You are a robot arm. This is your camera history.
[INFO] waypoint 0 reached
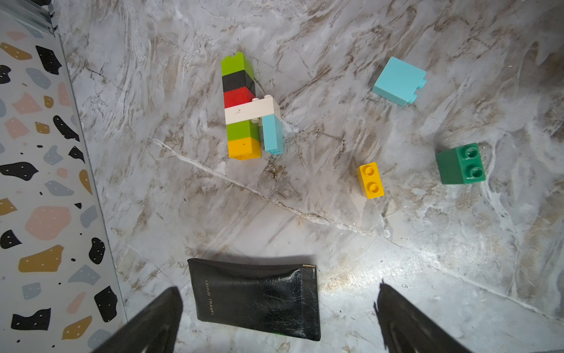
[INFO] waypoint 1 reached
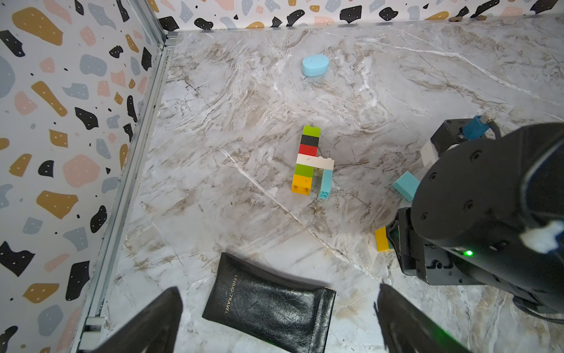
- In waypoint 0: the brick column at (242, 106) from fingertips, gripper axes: Left 4.5 cm, up 5.7 cm, forward 19.6 cm
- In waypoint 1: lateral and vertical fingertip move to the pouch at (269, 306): Left 1.4 cm, down 18.3 cm
